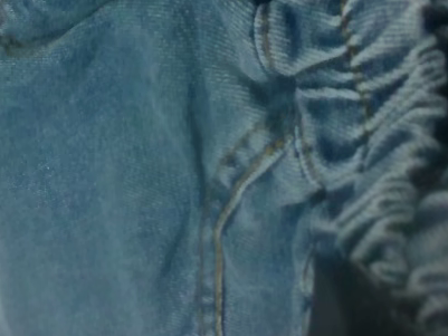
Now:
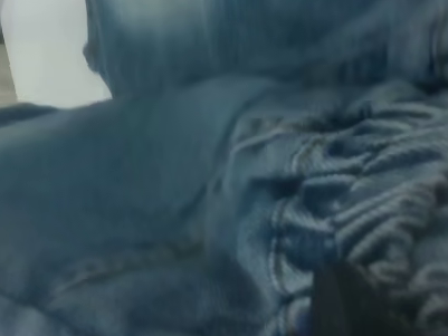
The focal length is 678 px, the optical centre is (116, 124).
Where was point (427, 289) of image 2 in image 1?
on the gripper
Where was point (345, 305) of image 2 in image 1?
on the gripper
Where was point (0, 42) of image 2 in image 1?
out of view
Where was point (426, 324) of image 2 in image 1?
on the gripper
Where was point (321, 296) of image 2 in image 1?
on the gripper
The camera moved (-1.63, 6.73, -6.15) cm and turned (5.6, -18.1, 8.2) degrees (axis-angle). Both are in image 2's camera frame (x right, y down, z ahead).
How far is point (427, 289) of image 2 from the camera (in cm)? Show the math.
Match in image 1: it moves with the camera, so can't triangulate
Depth by eye ≈ 11.9 cm
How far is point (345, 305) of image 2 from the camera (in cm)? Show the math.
Match in image 1: it moves with the camera, so can't triangulate
Depth by eye ≈ 10.4 cm
